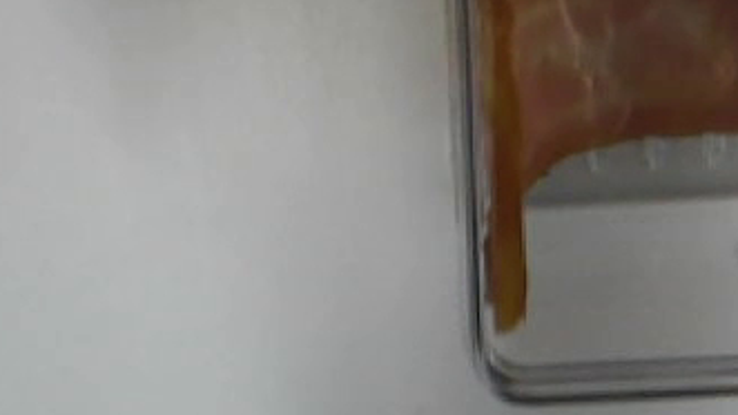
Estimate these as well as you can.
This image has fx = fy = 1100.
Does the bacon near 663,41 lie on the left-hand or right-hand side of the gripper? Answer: right
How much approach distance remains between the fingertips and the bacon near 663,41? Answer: 0.087 metres
